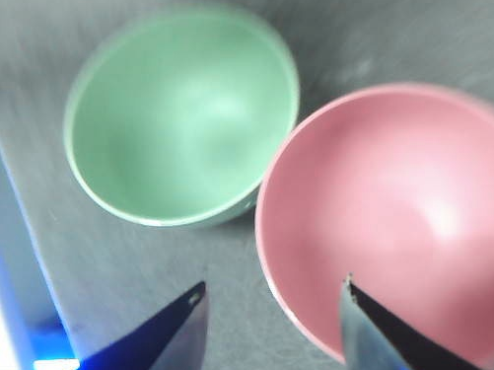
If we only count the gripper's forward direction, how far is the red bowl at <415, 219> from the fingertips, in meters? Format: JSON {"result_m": 0.15}
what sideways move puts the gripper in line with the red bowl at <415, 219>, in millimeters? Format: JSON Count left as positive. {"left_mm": -93}
